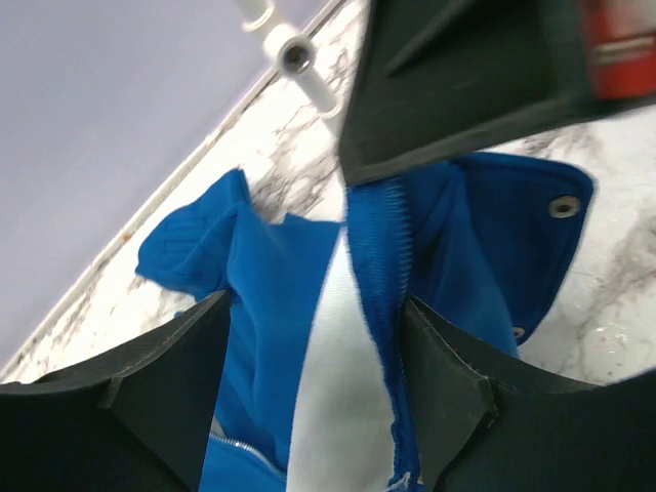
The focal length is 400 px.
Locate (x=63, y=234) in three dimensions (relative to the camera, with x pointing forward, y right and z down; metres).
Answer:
(0.590, -0.398, -0.025)

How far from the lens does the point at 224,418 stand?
0.324 meters

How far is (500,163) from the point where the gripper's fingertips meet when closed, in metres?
0.103

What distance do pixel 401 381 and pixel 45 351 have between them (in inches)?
26.12

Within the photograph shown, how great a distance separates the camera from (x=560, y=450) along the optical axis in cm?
5.1

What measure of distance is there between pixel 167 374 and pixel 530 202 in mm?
171

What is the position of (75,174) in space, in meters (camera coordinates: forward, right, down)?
(0.550, -0.354, -0.105)

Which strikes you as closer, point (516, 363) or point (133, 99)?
point (516, 363)

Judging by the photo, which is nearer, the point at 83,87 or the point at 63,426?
the point at 63,426

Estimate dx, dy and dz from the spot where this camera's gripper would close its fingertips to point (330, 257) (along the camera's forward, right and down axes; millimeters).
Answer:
(166, 6, -13)

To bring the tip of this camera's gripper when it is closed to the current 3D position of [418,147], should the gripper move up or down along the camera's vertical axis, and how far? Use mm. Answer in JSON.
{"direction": "up", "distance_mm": 43}

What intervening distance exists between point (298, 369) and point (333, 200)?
0.789 ft

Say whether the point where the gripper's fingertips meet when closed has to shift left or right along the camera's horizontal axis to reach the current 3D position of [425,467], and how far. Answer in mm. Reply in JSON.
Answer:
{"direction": "right", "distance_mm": 32}

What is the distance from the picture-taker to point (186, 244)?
49.4 centimetres

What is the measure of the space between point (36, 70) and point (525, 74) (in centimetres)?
56.8

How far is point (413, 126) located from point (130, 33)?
1.751ft

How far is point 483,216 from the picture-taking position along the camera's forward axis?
0.191 m

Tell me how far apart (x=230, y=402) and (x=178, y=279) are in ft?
0.412

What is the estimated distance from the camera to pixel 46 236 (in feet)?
1.895

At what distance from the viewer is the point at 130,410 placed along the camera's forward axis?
75 mm

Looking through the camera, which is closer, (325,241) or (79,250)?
(325,241)

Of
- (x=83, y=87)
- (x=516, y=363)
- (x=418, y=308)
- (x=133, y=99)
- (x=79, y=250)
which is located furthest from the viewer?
(x=79, y=250)

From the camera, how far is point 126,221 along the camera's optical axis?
25.08 inches

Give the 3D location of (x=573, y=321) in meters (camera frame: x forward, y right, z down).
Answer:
(0.303, 0.184, 0.054)

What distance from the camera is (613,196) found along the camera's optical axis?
0.322 meters

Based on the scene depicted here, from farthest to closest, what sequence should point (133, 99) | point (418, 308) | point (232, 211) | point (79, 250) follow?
point (79, 250), point (133, 99), point (232, 211), point (418, 308)

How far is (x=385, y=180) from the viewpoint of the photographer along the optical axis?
0.393 ft
